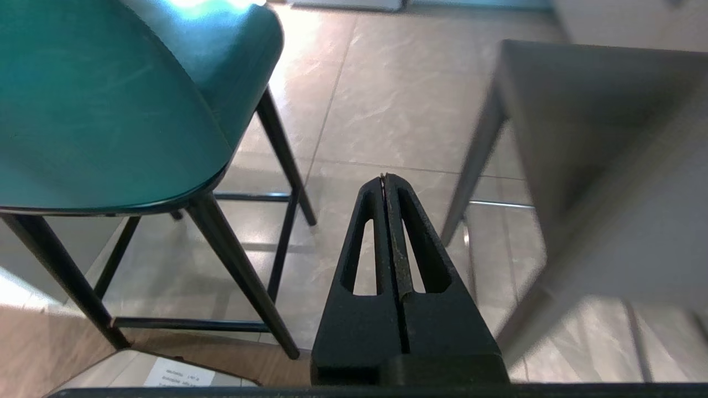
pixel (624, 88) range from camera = 46.7 cm.
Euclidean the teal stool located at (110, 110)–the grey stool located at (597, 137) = 48.3 cm.
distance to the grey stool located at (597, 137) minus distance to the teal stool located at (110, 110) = 12.9 cm.
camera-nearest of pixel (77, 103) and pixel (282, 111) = Pixel (77, 103).
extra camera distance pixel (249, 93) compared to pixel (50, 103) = 21.8 cm.
